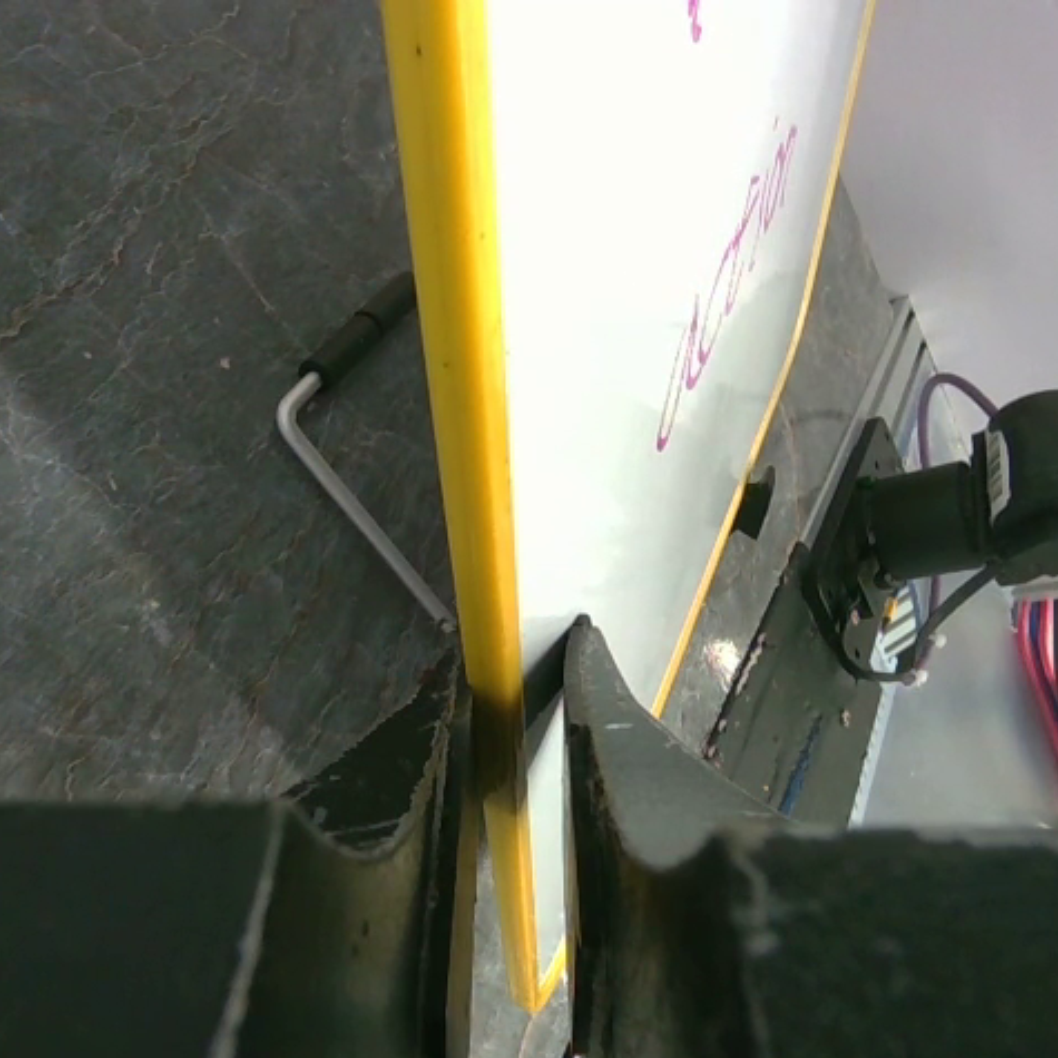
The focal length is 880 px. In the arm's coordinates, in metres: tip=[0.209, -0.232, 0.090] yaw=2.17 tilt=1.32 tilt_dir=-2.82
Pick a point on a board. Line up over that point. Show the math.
Board: at (620, 165)
Where the gripper would land: (257, 702)
Gap right in the picture ≈ -0.036 m (measured in the arm's xy plane; from this camera angle, the point appears right of the landing spot)
Gap up in the picture ≈ 0.047 m
Picture right, in the arm's axes = (cos(yaw), sin(yaw)) = (cos(2.17), sin(2.17)) = (-0.564, 0.826)
Picture up, in the arm's axes = (-sin(yaw), cos(yaw)) = (-0.826, -0.564)
Move = gap right × picture right + gap up × picture up = -0.036 × (-0.564, 0.826) + 0.047 × (-0.826, -0.564) = (-0.019, -0.056) m
Goal = tip + move = (0.209, -0.232) + (-0.019, -0.056) = (0.190, -0.288) m
Length of the move = √((-0.019)² + (-0.056)²) = 0.059 m
Lined up to begin with (within 0.02 m)? 0.059 ≥ 0.02, so no
